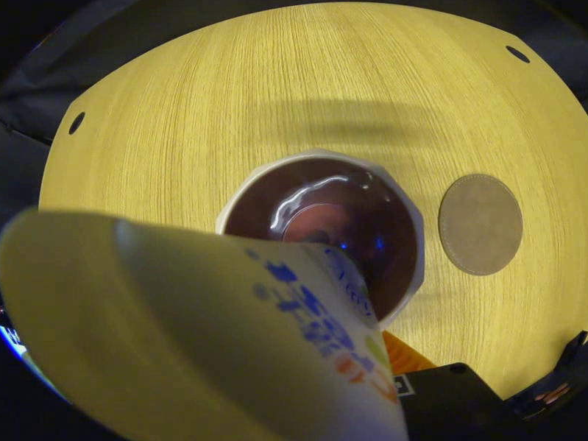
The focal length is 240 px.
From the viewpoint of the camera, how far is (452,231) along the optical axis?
0.18 metres

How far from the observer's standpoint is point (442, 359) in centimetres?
16.4

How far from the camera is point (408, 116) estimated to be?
0.19 metres

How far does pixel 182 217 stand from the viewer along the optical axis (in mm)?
232

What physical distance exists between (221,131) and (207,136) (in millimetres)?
17

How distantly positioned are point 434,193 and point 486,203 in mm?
61

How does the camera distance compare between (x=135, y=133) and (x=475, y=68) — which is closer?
(x=475, y=68)

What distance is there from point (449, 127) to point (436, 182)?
7.4 cm

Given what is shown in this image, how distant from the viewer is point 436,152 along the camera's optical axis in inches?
7.29

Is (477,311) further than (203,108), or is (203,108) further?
(203,108)

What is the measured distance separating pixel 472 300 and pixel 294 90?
307mm

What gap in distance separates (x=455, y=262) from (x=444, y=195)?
71mm

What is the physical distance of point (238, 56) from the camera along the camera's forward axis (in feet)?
0.81

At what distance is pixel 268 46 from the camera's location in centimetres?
24.0

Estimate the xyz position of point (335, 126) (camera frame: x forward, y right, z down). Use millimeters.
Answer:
(208, 38, -104)

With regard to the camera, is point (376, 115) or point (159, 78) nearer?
point (376, 115)

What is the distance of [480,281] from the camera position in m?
0.16

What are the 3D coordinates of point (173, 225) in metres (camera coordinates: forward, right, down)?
(0.234, -0.133, 0.006)

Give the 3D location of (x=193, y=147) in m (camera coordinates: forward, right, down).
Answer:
(0.238, -0.115, -0.092)

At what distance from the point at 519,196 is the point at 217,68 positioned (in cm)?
41.9

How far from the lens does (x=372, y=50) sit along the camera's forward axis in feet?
0.68
